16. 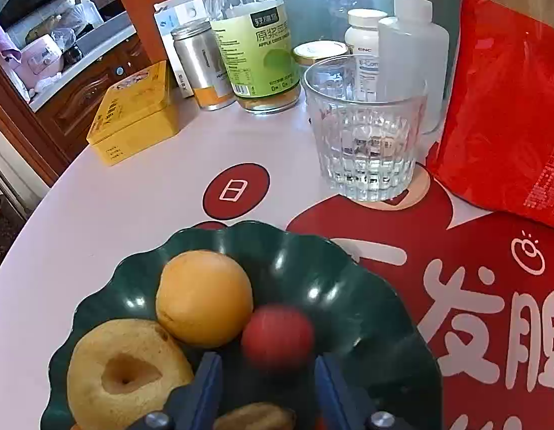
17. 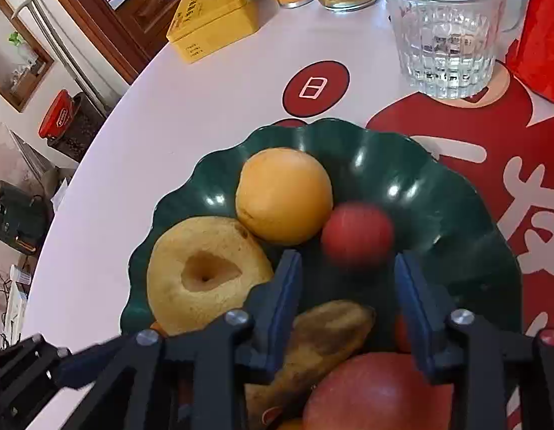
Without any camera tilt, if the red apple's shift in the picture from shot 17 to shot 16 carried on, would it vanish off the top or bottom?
Bottom.
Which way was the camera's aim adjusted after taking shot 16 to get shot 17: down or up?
Down.
